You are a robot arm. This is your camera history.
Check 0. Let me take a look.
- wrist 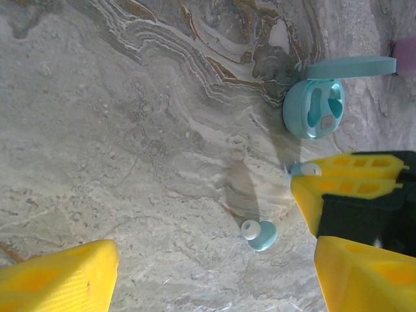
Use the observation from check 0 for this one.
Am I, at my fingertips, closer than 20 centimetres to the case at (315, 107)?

yep

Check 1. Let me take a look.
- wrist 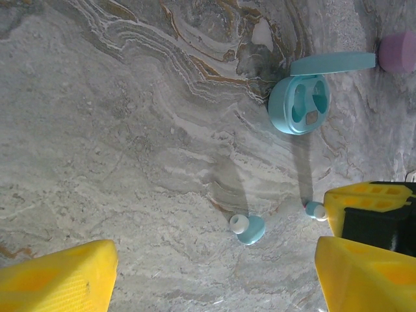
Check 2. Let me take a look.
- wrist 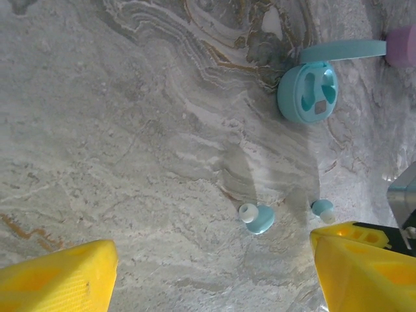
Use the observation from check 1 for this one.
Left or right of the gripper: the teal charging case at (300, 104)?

right

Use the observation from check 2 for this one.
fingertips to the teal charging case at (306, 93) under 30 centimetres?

yep

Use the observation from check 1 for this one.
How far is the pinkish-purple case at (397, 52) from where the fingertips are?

~30.4 centimetres

